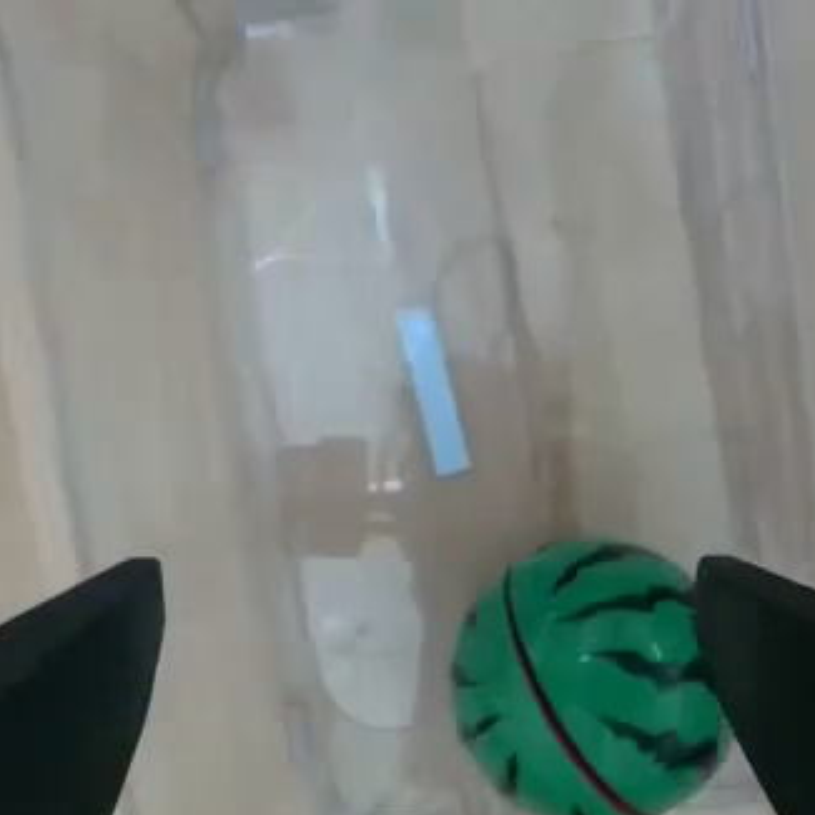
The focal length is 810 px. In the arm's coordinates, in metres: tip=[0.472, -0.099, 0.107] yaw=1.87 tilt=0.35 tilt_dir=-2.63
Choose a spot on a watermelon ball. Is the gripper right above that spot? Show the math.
Watermelon ball: at (593, 730)
Spot straight below the gripper: (433, 528)
Offset right in the picture ≈ 0.030 m
Offset up in the picture ≈ -0.034 m
Picture right, in the arm's axes = (cos(yaw), sin(yaw)) = (cos(1.87), sin(1.87)) = (-0.295, 0.956)
Picture up, in the arm's axes = (-sin(yaw), cos(yaw)) = (-0.956, -0.295)
Move = offset right · picture right + offset up · picture up = 0.030 · (-0.295, 0.956) + (-0.034) · (-0.956, -0.295) = (0.024, 0.039) m
New position = tip + move = (0.472, -0.099) + (0.024, 0.039) = (0.496, -0.060) m
Distance to move = √(0.024² + 0.039²) = 0.046 m
Lined up (within 0.02 m)? 0.046 ≥ 0.02, so no
